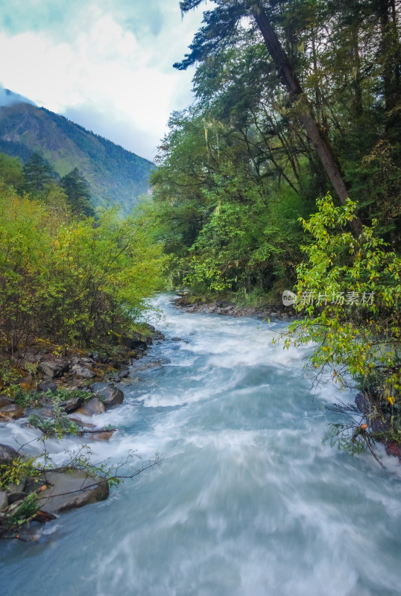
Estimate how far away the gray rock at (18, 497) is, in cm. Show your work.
Edges: (8, 501), (26, 494)
Actual size: about 20.6 cm
Size in the image = sqrt((26 - 8)^2 + (501 - 494)^2) = 19 px
Focal length: about 310 px
Depth = focal length * actual size / size in the image = 310 * 20.6 / 19 = 336.1 cm
